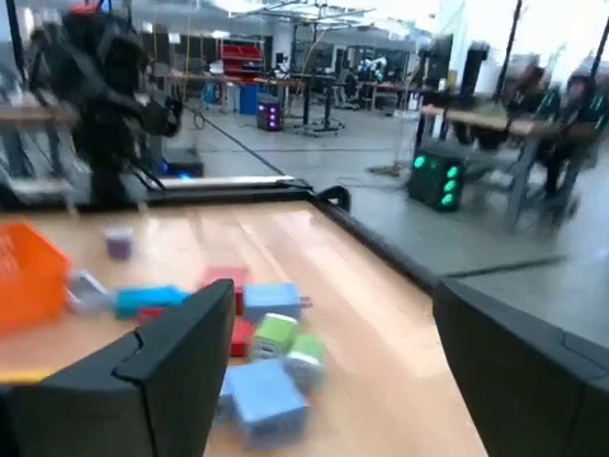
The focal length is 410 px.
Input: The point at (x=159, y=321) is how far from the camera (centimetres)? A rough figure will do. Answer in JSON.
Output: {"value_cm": 8}
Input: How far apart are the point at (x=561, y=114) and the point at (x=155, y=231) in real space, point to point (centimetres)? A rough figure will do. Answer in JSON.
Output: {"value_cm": 372}
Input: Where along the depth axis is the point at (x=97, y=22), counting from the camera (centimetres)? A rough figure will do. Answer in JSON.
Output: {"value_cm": 54}
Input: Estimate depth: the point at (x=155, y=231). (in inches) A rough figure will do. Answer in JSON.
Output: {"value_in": 24}
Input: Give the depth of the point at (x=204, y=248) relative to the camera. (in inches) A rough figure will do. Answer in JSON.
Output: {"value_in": 23}
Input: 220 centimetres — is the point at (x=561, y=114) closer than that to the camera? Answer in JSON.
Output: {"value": false}
